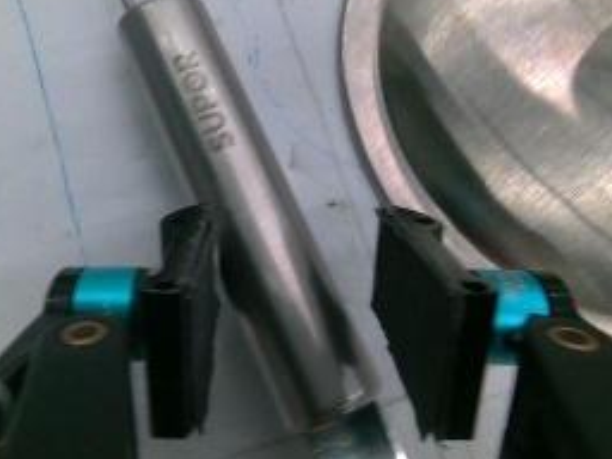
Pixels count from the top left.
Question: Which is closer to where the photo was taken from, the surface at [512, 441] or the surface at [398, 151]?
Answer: the surface at [512, 441]

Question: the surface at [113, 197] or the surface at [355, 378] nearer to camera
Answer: the surface at [355, 378]

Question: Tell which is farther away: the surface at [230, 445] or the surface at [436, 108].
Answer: the surface at [436, 108]

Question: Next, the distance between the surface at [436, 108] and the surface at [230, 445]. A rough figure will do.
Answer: 0.09 m

